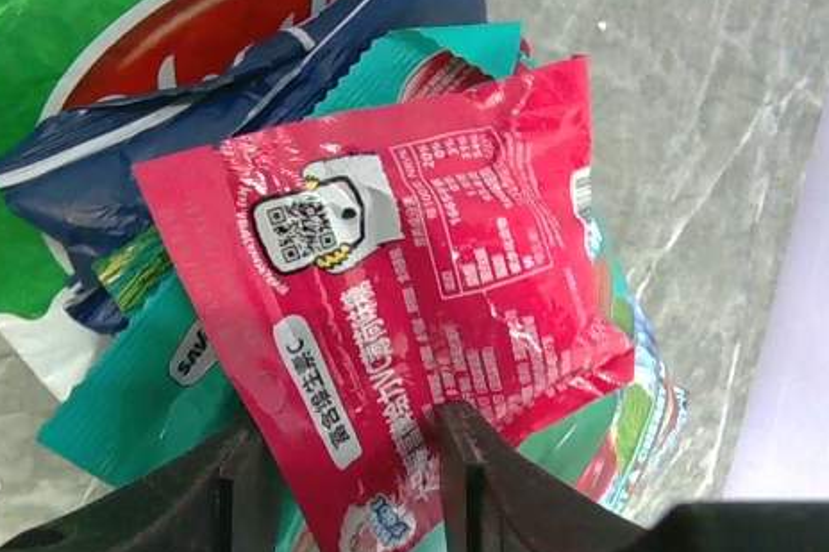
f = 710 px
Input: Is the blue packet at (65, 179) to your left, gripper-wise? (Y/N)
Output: Y
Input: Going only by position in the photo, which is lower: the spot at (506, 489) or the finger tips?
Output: the spot at (506, 489)
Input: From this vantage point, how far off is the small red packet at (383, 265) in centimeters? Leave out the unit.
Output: 13.3
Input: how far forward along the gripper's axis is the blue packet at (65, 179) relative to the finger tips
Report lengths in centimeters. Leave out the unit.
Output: 3.5
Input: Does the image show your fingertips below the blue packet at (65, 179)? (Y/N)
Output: Y
